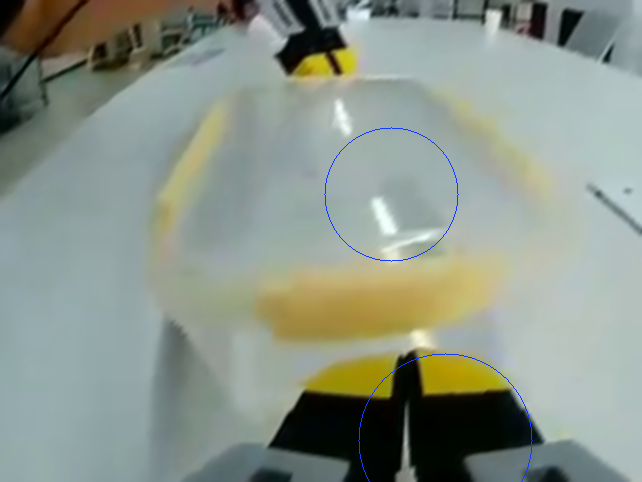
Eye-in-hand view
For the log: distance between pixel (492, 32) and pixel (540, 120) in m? 1.044
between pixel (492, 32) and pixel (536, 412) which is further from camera pixel (492, 32)
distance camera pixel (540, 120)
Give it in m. 0.406
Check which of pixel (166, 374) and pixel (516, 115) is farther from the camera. pixel (516, 115)
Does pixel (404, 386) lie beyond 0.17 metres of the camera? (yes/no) No.
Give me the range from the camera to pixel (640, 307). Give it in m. 0.163
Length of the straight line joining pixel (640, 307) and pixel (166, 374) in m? 0.247
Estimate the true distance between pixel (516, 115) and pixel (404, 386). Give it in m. 0.428
